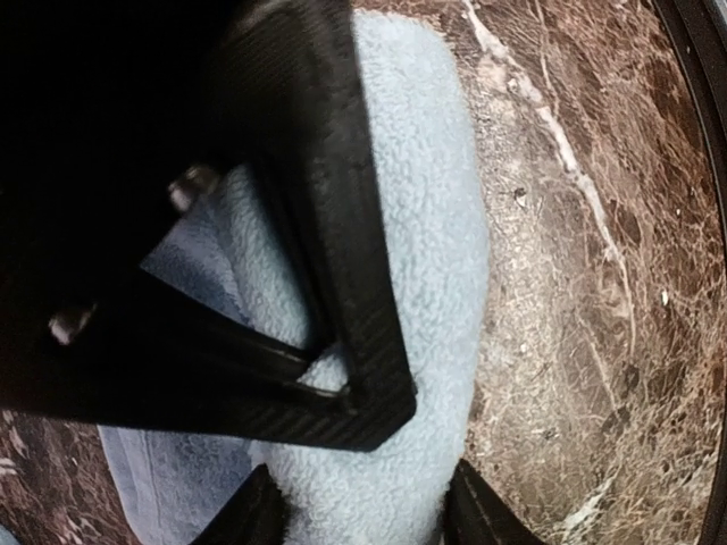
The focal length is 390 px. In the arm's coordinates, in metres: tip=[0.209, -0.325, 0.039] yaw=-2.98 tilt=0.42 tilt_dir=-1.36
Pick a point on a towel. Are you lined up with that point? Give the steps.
Towel: pixel (349, 499)
Where the gripper would land: (363, 480)
Gap right in the image ≈ -0.003 m
Gap up in the image ≈ 0.006 m, ignoring height (the point only appears below the landing spot because of the viewpoint)
Image right, in the arm's axes = (cos(yaw), sin(yaw)) = (cos(-2.98), sin(-2.98)) = (-0.987, -0.161)
Image up, in the arm's axes = (-sin(yaw), cos(yaw)) = (0.161, -0.987)
Move = gap right × image right + gap up × image up = -0.003 × (-0.987, -0.161) + 0.006 × (0.161, -0.987) = (0.004, -0.005) m
Target = tip + move = (0.209, -0.325) + (0.004, -0.005) = (0.213, -0.330) m
Length of the move = √(0.004² + (-0.005)²) = 0.006 m
Lined up (within 0.02 m)? 0.006 < 0.02, so yes
